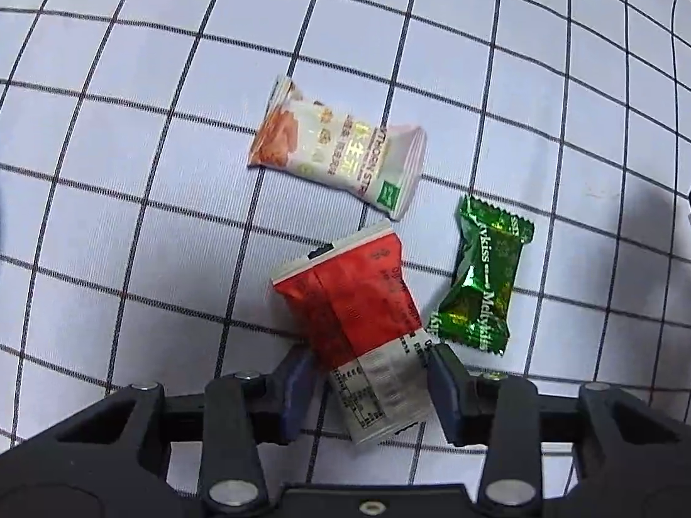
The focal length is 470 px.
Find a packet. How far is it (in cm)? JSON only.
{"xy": [301, 137], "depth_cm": 16.2}
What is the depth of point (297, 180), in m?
0.174
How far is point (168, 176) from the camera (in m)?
0.163
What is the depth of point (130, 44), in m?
0.161
